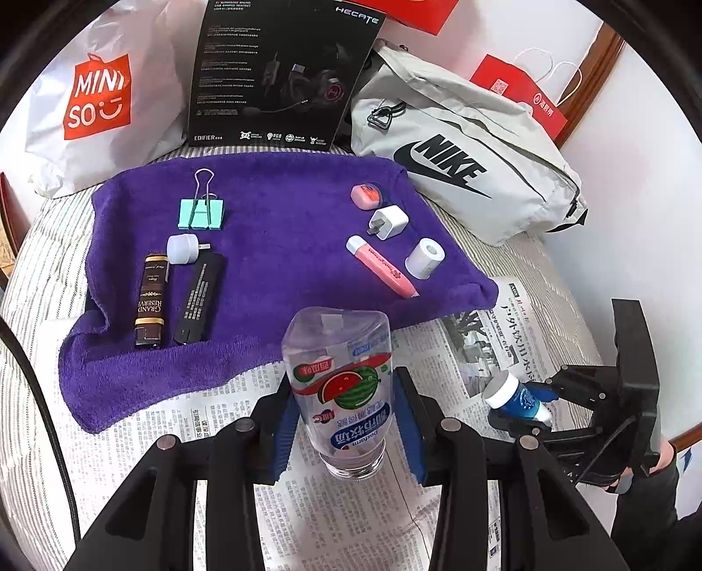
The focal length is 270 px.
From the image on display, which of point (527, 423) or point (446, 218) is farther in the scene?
point (446, 218)

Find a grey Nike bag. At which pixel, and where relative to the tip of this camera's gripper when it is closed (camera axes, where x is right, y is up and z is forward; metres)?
(465, 163), offset (0.156, 0.221, 0.164)

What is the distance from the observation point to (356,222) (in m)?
0.277

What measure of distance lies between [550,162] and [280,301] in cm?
37.4

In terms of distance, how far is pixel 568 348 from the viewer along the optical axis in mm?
317

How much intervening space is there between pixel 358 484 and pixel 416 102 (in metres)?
0.432

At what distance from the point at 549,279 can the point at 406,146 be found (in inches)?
14.02

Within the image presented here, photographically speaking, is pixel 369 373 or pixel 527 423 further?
pixel 527 423

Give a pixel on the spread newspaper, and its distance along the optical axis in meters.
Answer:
(307, 518), 0.128 meters

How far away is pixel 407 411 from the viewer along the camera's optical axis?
9.2cm

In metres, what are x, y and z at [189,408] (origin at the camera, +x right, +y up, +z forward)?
(-0.101, -0.066, 0.143)

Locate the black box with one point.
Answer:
(285,74)

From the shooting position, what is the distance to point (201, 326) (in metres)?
0.159

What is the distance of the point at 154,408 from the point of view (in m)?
0.133

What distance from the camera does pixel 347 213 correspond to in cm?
28.0

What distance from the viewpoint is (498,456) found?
0.066 metres

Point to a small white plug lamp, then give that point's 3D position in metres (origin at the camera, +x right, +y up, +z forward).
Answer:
[184,248], at (-0.123, 0.043, 0.173)

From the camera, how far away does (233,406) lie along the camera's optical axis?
155mm

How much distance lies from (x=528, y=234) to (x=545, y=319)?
24.9 centimetres

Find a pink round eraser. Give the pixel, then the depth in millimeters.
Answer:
(366, 195), 280 millimeters

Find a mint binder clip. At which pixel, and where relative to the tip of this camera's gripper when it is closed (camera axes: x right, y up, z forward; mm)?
(201,211), offset (-128, 117, 71)

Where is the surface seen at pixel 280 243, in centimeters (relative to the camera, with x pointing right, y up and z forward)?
(-5.9, 5.5, 22.9)

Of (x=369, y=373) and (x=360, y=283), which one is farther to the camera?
(x=360, y=283)
